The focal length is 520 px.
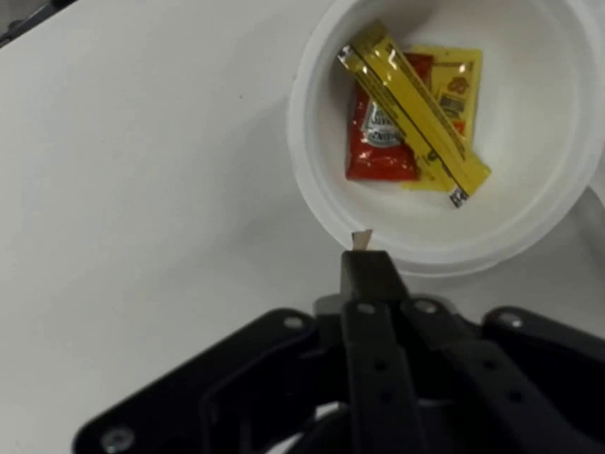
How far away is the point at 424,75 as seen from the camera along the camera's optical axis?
27.9cm

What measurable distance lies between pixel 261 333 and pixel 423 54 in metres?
0.211

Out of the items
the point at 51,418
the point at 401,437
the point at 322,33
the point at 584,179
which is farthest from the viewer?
the point at 51,418

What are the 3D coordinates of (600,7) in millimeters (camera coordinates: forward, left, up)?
(295, -163, 121)

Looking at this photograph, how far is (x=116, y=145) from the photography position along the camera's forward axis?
11.05 inches

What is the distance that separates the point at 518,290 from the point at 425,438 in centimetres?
28.4

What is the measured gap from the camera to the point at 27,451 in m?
0.323

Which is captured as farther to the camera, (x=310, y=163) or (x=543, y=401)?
(x=310, y=163)

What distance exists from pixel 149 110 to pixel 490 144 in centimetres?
19.0

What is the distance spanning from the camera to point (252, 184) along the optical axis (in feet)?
0.972

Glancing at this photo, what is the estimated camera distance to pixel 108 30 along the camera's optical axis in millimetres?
265

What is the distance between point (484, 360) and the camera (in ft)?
0.333

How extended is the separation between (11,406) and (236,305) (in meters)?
0.153

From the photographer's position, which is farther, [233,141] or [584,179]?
[233,141]

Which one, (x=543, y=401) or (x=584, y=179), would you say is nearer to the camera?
(x=543, y=401)

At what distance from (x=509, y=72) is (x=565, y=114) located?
3.6 centimetres

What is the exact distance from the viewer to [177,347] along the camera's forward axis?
1.039 ft

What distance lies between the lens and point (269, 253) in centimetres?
30.9

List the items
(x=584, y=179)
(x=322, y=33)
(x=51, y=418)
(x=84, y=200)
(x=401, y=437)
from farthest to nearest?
(x=51, y=418), (x=84, y=200), (x=584, y=179), (x=322, y=33), (x=401, y=437)

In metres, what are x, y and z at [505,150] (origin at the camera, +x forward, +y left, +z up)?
(0.294, -0.112, 0.042)

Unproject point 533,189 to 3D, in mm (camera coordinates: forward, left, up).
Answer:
(275, -118, 19)

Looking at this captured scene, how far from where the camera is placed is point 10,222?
0.933ft

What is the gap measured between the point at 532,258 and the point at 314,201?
170 mm
